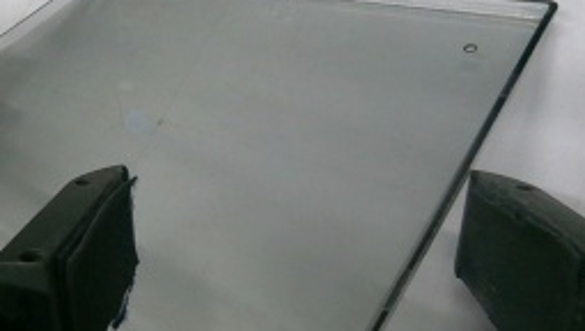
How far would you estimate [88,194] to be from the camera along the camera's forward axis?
78 millimetres

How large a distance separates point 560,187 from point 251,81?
91mm

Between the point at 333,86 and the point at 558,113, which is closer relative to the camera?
the point at 558,113

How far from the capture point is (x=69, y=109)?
186mm

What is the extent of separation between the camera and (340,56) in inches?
5.92

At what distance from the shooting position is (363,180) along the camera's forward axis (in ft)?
0.423

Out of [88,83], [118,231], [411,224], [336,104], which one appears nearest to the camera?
[118,231]

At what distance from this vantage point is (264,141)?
146 millimetres

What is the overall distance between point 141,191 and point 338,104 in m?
0.067

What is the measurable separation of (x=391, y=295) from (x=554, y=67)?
67 millimetres

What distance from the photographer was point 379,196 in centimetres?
12.5

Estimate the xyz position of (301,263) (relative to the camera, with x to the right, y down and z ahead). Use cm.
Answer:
(0.2, 2.4, 12.4)

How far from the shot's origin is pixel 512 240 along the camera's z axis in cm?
8.1

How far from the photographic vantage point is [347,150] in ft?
0.442

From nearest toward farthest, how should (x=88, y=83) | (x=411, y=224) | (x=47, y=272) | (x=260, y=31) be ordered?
(x=47, y=272)
(x=411, y=224)
(x=260, y=31)
(x=88, y=83)

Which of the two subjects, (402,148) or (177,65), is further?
(177,65)

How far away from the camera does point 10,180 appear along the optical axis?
0.177 metres

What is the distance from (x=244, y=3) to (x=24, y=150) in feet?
0.327

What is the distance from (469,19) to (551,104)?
0.034 meters

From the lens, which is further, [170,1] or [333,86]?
[170,1]

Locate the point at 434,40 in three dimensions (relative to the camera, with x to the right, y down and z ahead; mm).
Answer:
(39, -34, 141)

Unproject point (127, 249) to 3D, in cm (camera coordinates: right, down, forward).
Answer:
(-2.9, 1.5, 8.6)

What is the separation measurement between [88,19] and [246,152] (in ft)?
0.372
